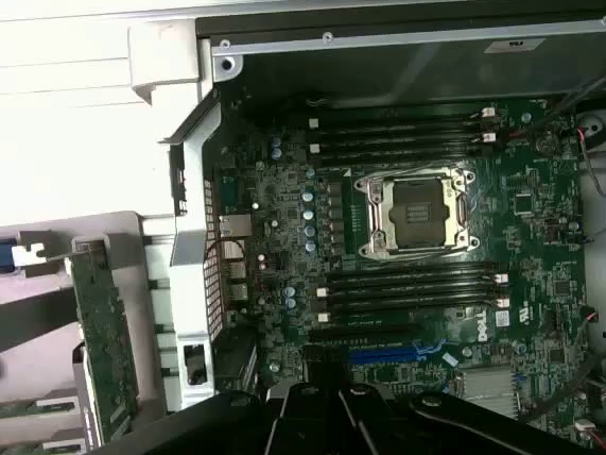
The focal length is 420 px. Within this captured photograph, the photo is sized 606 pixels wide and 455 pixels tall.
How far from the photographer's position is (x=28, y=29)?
37.0 centimetres

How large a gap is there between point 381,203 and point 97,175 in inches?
9.92

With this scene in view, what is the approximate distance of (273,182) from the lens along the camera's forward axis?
0.357 metres

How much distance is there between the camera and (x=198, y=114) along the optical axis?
8.42 inches

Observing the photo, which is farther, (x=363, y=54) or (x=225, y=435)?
(x=363, y=54)

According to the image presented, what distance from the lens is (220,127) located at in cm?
22.7

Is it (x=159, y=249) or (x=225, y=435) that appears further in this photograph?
(x=159, y=249)

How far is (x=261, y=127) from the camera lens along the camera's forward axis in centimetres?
35.6

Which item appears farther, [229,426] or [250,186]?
[250,186]

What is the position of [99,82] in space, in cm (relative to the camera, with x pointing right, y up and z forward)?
(-18.1, 12.9, 37.1)

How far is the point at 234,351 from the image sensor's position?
0.296 metres

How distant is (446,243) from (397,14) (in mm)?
202

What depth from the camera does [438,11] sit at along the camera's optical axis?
21.5cm

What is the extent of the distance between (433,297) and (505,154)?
0.137 meters

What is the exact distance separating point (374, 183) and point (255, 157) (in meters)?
0.103

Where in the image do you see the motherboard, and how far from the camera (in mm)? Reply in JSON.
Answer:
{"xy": [286, 217], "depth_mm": 357}

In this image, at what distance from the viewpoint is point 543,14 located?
21.5 centimetres

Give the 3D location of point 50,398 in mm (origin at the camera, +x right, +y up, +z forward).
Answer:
(-214, -144, 348)
